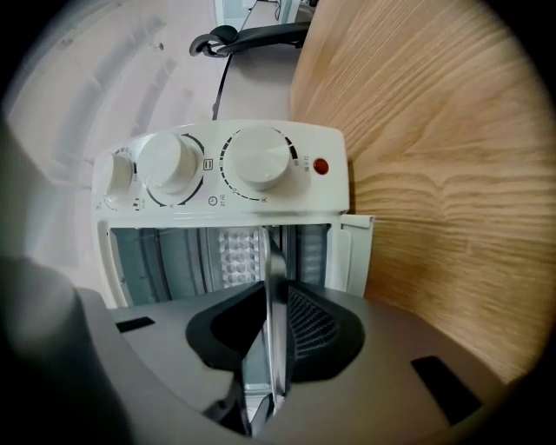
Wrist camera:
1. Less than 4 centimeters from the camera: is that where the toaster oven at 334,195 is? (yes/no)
No
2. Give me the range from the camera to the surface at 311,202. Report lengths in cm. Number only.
8.9
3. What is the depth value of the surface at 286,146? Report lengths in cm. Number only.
7.0
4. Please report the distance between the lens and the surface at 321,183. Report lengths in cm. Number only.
8.9
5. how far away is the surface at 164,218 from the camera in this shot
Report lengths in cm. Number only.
7.4
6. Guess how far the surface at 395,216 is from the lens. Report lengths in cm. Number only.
7.3
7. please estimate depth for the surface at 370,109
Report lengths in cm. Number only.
7.9
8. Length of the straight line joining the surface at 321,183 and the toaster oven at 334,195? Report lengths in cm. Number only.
1.4
